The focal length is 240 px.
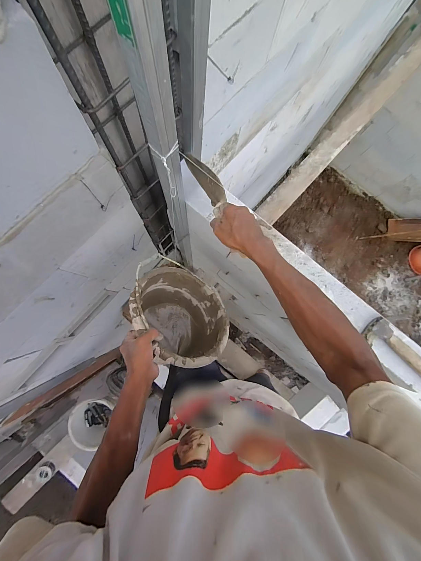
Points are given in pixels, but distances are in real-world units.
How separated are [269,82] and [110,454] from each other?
1117mm

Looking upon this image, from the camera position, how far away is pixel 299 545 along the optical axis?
0.181 m

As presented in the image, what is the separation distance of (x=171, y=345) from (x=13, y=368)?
59.2cm

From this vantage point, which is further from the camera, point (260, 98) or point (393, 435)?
point (260, 98)

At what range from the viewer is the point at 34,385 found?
1.208m

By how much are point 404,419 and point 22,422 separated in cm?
201.7

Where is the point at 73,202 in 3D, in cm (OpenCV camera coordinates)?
(-26.9, -15.2, 45.7)

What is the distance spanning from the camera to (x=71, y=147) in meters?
0.359

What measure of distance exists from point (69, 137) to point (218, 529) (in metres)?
0.491

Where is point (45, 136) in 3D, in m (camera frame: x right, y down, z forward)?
(-0.230, -0.200, 0.322)

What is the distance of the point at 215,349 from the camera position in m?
0.641

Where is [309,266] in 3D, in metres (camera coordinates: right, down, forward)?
(0.260, -0.039, 0.631)

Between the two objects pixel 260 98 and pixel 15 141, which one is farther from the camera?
pixel 260 98

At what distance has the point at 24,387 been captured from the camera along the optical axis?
110.9 cm

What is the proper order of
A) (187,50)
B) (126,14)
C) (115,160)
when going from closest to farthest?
(126,14), (187,50), (115,160)

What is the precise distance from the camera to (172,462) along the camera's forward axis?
0.276 metres

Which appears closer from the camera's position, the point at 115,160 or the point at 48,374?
the point at 115,160

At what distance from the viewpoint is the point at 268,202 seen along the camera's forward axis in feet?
5.367

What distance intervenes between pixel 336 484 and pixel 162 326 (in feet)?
2.037

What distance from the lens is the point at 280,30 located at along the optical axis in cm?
60.6

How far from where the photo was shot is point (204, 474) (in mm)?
256

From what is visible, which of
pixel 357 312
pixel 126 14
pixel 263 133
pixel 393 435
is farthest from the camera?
pixel 263 133

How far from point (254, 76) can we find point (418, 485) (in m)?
0.900
